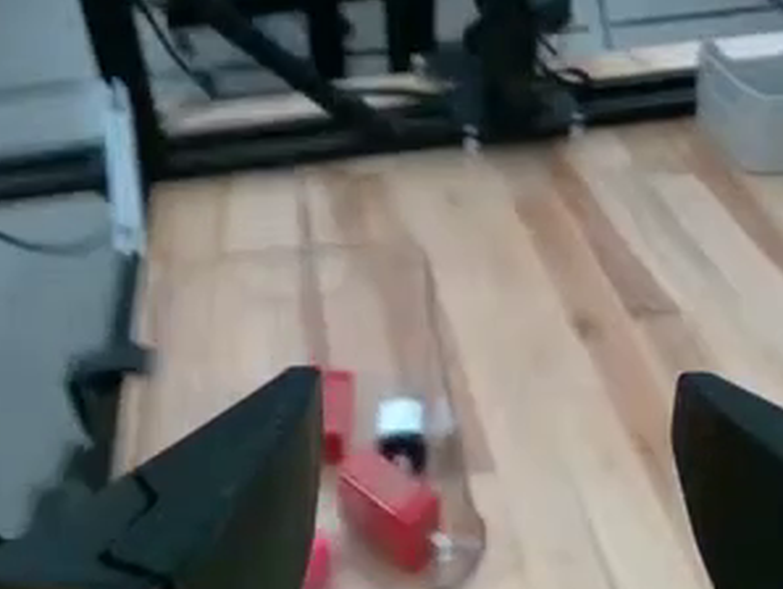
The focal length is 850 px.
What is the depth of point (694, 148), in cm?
82.6
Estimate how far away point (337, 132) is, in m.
0.848
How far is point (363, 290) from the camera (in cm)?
67.1
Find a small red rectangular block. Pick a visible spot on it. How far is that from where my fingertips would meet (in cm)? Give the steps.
Where the fingertips would meet: pixel (503, 407), depth ~ 10.9 cm
Small red rectangular block: pixel (387, 500), depth ~ 44.6 cm
Ahead = object depth - fingertip depth = 44.6 - 10.9 = 33.7 cm
Right of the fingertips ~ -2.8 cm
Down from the fingertips ~ 10.6 cm
Total distance = sqrt(ahead**2 + right**2 + down**2) = sqrt(33.7**2 + (-2.8)**2 + 10.6**2) = 35.4 cm
